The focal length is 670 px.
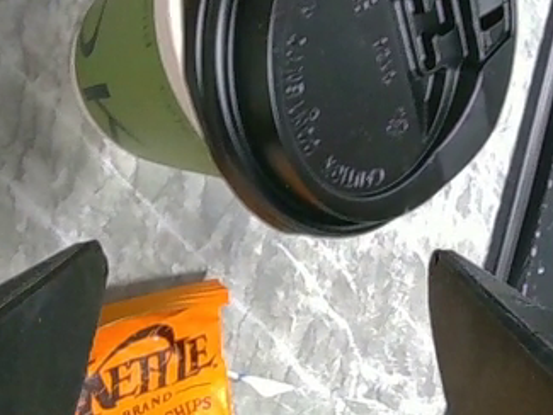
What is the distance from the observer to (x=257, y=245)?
0.895 feet

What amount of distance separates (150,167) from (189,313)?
5.5 centimetres

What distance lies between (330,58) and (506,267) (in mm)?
274

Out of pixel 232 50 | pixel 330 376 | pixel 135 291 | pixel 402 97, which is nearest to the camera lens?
pixel 232 50

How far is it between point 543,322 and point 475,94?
74mm

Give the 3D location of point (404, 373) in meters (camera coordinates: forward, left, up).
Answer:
(0.326, -0.062, -0.081)

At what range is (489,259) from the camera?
359mm

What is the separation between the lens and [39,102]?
22.0cm

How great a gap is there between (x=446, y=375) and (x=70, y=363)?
0.244 ft

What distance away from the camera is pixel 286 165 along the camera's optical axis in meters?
0.134

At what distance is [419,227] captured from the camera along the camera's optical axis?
0.326 metres

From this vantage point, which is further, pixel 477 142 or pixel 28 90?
pixel 28 90

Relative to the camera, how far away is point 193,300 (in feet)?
0.786

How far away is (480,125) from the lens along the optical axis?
0.163m

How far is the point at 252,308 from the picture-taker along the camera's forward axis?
27.3 cm

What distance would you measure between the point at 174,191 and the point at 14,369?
14.8 cm

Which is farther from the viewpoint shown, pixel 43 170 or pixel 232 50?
pixel 43 170

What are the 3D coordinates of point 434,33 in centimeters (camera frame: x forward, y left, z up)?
(15.1, -3.7, 4.0)

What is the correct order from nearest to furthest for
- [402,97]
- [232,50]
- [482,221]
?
[232,50], [402,97], [482,221]

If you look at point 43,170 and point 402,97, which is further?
point 43,170

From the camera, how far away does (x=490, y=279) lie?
0.122m

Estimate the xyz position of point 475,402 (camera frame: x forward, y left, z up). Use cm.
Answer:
(11.3, -3.4, -3.3)

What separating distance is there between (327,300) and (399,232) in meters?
0.051
